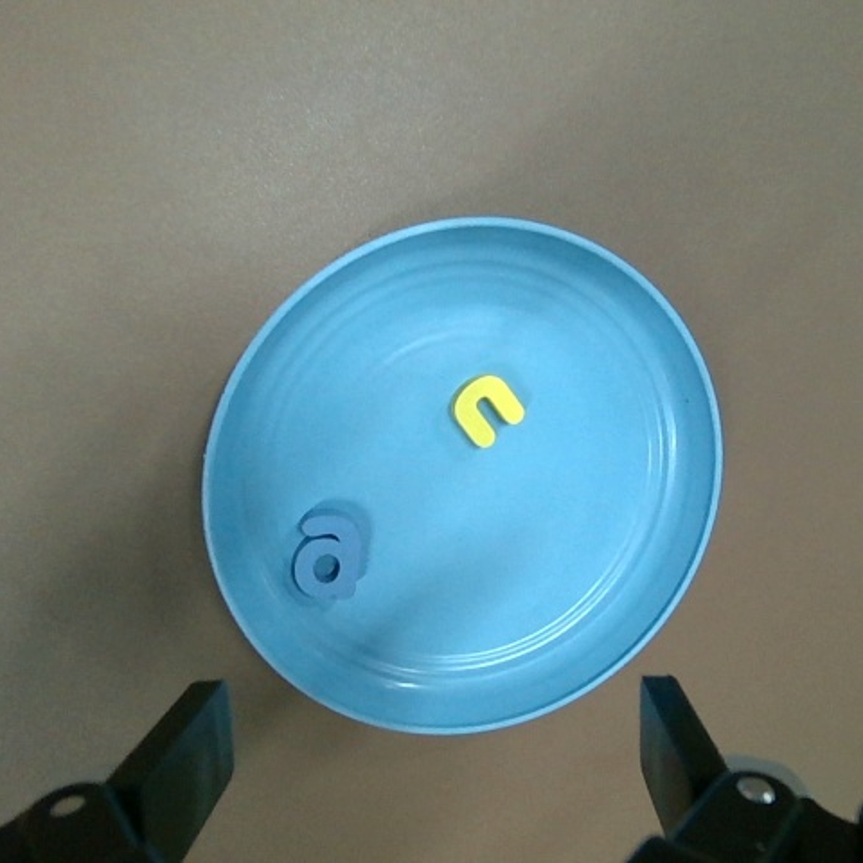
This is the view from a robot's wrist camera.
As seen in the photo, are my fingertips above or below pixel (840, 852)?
above
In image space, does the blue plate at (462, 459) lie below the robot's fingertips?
no
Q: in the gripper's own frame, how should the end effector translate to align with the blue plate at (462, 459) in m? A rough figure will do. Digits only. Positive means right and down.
(0.00, -0.04)
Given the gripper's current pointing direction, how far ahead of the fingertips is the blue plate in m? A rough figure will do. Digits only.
0.11
